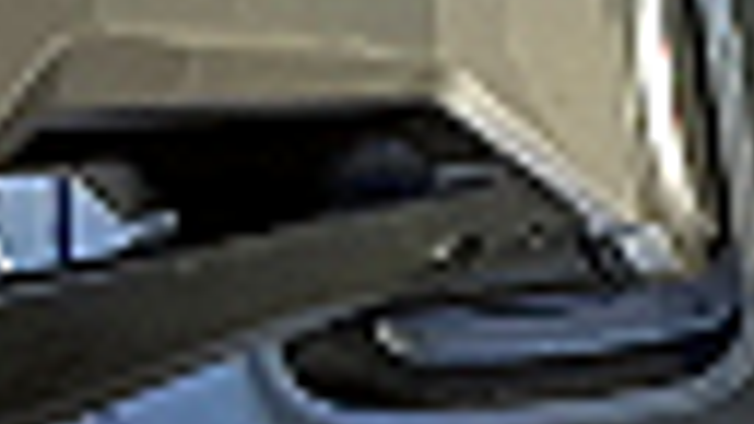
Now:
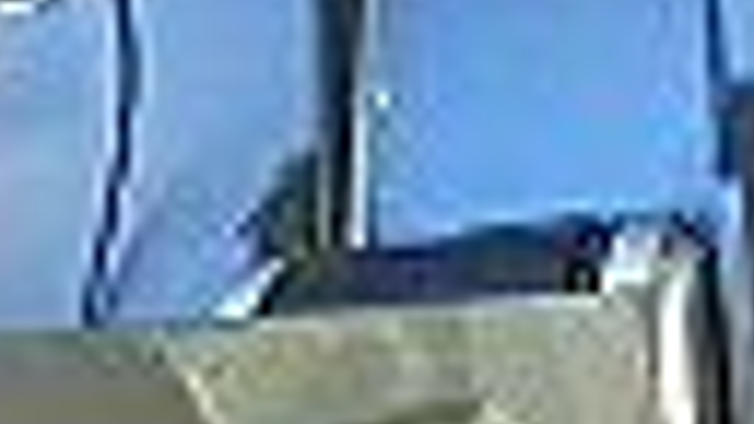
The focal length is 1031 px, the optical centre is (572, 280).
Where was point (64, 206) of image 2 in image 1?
out of view
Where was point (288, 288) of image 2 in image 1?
hidden
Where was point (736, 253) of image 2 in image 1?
out of view
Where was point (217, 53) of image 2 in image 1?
out of view
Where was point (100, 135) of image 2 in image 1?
out of view
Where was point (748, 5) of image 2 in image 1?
out of view
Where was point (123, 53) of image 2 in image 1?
out of view
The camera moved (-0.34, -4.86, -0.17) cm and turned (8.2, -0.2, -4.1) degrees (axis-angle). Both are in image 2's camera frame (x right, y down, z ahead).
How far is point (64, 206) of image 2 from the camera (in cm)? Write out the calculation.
Match in image 1: out of view, so can't triangulate
Depth ≈ 52.8 cm
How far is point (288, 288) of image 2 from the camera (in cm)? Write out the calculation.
Match in image 1: hidden, so can't triangulate
Depth ≈ 38.3 cm
